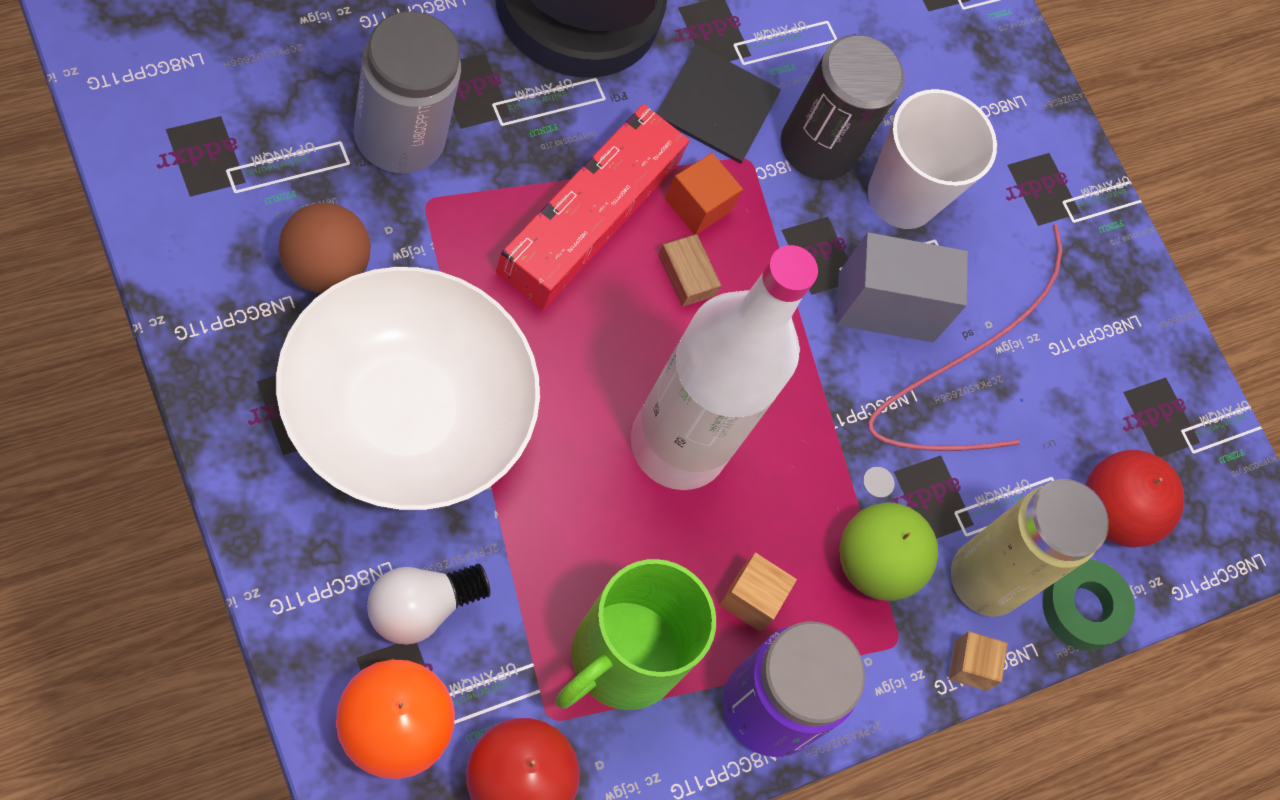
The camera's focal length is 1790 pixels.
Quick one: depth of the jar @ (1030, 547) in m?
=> about 1.23m
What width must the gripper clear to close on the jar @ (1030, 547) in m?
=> about 0.06m
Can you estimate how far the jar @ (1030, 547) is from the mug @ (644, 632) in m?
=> about 0.28m
